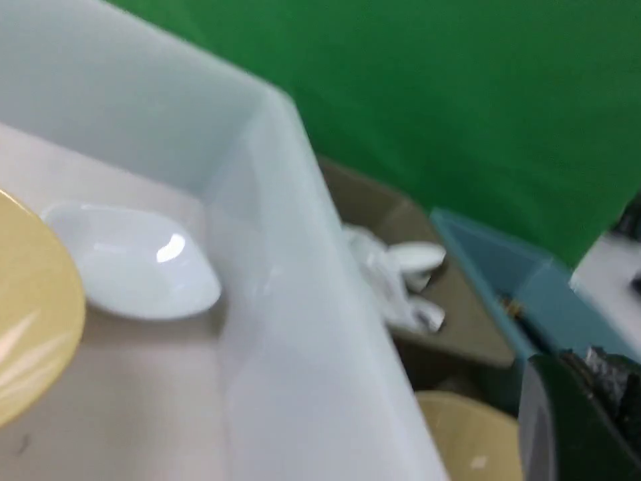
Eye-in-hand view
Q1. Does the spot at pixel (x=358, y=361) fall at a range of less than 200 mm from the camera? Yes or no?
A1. No.

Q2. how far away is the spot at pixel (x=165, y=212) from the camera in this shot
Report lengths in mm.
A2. ~580 mm.

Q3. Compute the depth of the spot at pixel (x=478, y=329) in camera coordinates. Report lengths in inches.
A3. ~21.6 in.

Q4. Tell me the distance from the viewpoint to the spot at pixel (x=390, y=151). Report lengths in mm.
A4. ~724 mm.

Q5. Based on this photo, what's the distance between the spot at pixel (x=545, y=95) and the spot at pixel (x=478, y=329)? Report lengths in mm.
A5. ~323 mm.

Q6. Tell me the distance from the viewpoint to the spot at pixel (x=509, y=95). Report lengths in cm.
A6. ~69.9 cm.

